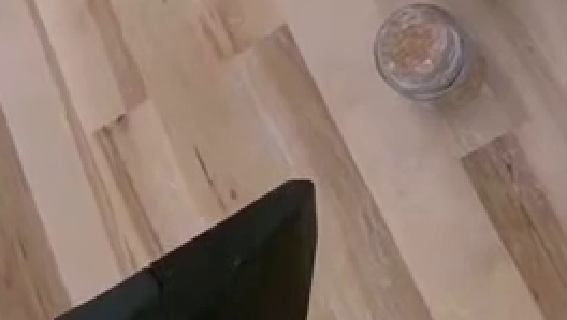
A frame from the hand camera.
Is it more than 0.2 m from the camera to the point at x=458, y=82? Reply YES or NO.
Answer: YES
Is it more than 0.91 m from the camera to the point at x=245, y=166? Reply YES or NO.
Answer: NO
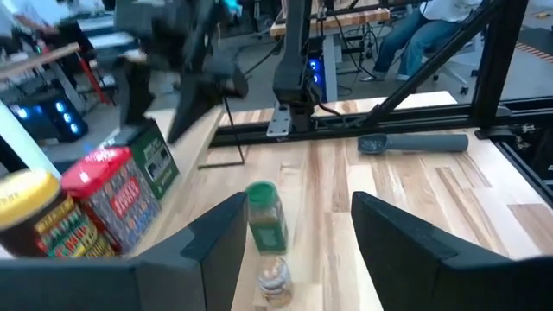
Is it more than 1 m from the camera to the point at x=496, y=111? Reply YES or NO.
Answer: NO
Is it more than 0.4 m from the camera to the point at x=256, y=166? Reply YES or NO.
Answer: YES
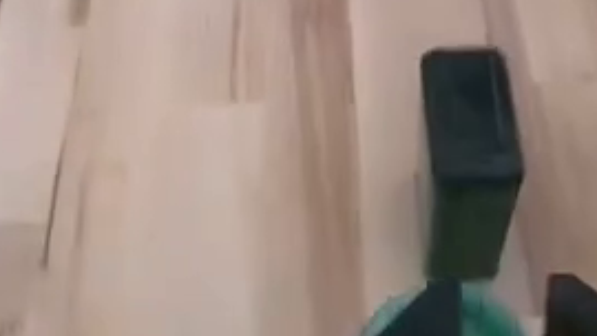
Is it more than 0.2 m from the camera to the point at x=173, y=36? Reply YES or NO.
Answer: YES
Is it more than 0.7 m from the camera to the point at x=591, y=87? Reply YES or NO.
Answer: NO
